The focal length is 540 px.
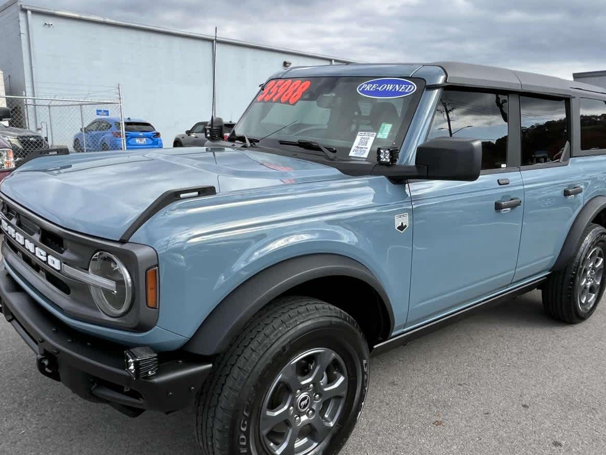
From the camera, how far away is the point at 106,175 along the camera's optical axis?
2517 mm

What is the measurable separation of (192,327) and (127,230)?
41 cm

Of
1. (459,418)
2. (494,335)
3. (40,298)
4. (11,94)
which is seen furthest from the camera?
(11,94)

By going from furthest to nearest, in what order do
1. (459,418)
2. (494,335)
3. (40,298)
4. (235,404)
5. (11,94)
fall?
(11,94), (494,335), (459,418), (40,298), (235,404)

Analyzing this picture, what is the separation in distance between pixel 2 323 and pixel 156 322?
9.06ft

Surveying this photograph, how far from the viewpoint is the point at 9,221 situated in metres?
2.73

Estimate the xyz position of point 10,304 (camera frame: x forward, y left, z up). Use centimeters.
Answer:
(250, 133, -35)

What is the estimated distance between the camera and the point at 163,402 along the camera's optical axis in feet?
6.25

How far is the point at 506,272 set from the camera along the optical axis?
3356mm

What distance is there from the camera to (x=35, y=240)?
2347mm

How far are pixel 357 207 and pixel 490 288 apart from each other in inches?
53.9

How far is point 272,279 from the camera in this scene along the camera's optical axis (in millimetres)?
2072

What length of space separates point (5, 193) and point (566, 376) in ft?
11.2

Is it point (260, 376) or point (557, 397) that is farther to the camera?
point (557, 397)

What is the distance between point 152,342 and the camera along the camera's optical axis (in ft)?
6.29

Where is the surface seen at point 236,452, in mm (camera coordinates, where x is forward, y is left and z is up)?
(2034, 251, -848)

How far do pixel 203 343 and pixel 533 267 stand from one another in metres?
2.58

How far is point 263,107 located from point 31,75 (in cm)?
2040

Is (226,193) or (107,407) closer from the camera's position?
(226,193)

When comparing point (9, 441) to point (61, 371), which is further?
point (9, 441)

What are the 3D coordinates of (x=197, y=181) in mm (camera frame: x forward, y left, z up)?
(2344, 451, 198)

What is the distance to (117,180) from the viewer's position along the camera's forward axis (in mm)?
2409

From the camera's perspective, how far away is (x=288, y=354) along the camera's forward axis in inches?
82.8
